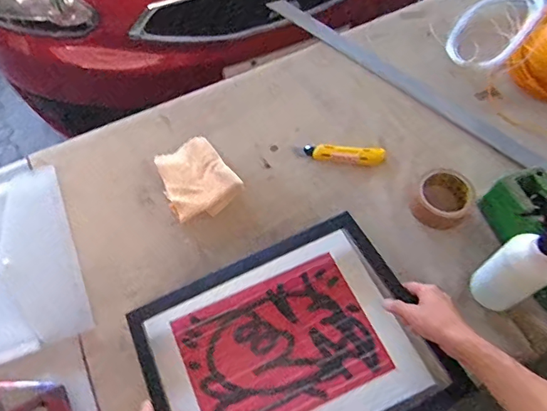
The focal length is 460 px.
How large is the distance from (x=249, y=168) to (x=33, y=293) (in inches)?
17.42

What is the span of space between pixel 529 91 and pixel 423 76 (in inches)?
7.76

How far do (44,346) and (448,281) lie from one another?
662mm

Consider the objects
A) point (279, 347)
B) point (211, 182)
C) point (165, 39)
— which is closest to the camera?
point (279, 347)

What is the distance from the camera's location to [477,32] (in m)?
1.00

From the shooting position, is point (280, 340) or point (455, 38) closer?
point (280, 340)

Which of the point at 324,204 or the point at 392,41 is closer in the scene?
the point at 324,204

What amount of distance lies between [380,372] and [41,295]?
558 millimetres

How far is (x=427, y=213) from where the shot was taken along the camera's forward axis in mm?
830

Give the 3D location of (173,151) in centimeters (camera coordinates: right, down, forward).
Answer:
(-20.2, -10.8, 89.6)

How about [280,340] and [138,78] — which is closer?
[280,340]

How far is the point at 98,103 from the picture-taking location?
1334mm

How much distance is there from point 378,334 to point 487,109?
51.2cm

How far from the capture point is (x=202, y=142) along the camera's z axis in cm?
87.4

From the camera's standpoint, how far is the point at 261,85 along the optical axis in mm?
971

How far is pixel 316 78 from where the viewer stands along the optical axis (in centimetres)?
97.1

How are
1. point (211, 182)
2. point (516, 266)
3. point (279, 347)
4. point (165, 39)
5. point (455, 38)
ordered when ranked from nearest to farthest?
1. point (516, 266)
2. point (279, 347)
3. point (211, 182)
4. point (455, 38)
5. point (165, 39)

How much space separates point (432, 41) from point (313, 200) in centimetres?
47.1

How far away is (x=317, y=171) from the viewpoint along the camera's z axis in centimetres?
87.5

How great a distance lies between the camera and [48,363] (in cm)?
70.2

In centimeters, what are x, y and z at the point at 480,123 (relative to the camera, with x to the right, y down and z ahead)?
(39.8, -16.0, 92.5)

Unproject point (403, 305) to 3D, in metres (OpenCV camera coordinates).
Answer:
(0.178, 0.139, 0.665)

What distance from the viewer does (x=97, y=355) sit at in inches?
28.25
